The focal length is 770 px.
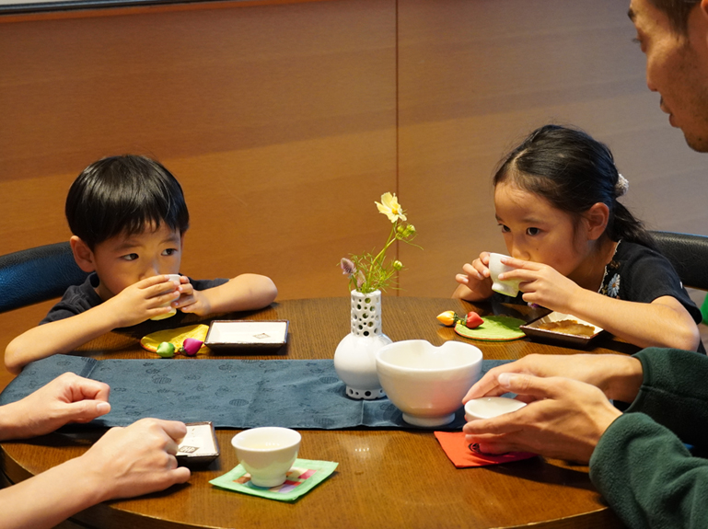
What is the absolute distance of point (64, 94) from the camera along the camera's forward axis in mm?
2600

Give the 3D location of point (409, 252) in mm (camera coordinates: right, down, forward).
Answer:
(249, -54, 3451)

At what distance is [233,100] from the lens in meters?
2.89

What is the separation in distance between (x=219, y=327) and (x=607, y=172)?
985 millimetres

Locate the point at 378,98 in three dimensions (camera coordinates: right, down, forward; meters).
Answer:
(0.10, -0.69, 3.18)

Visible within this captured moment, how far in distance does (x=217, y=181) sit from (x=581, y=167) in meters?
1.56

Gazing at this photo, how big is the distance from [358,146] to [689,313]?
187cm

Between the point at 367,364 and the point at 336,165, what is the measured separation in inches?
79.5

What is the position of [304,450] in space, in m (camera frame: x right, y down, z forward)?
(-0.07, 0.26, 1.09)

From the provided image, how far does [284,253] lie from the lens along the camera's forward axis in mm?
3146

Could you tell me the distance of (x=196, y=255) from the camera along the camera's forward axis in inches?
116

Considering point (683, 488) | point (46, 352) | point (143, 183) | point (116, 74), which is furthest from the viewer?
point (116, 74)

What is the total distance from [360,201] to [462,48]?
809 millimetres

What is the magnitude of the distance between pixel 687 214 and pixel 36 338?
368 cm

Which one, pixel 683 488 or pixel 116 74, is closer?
pixel 683 488

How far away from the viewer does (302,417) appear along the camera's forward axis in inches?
46.5

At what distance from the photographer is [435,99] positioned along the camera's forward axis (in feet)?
10.9

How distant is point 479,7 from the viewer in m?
3.32

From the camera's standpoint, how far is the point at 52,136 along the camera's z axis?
261 cm

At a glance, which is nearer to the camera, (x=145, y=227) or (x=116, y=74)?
(x=145, y=227)

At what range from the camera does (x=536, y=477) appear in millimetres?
1008

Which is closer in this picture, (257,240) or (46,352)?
(46,352)

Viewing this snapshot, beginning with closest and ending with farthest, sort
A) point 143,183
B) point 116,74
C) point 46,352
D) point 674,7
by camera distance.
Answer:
point 674,7 → point 46,352 → point 143,183 → point 116,74
